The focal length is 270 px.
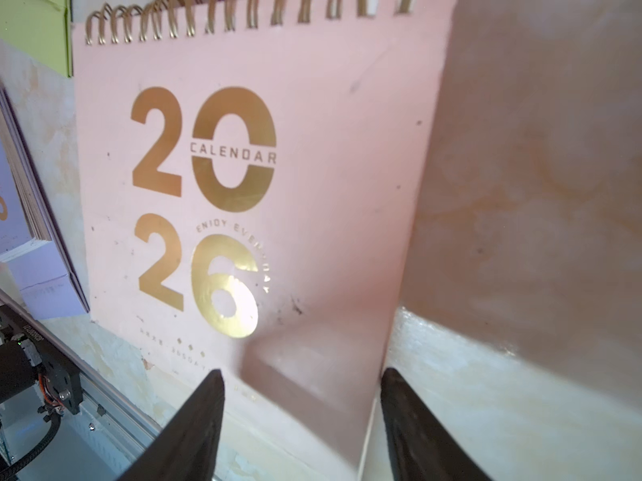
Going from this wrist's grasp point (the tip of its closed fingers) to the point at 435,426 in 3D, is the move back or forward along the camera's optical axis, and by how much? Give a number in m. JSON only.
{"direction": "back", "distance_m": 0.021}

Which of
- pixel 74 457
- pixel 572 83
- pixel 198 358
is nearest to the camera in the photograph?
pixel 572 83

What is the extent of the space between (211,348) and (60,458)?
550 millimetres

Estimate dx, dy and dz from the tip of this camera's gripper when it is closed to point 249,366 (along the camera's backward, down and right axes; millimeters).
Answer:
(-11, -1, -21)

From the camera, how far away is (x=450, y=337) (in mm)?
119

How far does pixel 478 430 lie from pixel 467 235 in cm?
8.1

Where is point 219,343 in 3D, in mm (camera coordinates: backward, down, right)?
(-109, 40, -42)

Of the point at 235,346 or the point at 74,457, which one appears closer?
the point at 235,346

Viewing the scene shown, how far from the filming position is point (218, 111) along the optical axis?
83 mm

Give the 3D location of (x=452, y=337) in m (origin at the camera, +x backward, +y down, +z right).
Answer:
(-0.119, 0.038, 0.054)

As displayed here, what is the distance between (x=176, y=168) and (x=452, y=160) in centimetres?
10.1

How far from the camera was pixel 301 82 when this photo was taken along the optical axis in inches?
2.88

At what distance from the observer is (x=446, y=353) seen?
122mm

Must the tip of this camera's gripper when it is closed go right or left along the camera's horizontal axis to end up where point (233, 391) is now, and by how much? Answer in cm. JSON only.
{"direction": "left", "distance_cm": 3.0}

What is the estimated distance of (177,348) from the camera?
0.12 m

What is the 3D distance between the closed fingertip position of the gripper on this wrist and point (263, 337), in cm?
2.1

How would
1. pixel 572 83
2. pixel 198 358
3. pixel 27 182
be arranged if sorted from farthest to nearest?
pixel 27 182 → pixel 198 358 → pixel 572 83

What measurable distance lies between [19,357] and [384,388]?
44.7 centimetres

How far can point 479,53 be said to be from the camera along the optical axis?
9.2 centimetres

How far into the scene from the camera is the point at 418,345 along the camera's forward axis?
0.13 m

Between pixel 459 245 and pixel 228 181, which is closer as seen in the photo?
pixel 228 181

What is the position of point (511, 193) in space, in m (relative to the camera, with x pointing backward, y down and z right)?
(-0.099, -0.015, 0.065)

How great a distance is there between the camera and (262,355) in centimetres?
10.3

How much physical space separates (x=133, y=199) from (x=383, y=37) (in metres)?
0.11

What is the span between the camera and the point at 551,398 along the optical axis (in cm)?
11.1

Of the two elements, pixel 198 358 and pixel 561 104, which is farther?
pixel 198 358

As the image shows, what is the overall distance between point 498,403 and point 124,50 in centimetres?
19.5
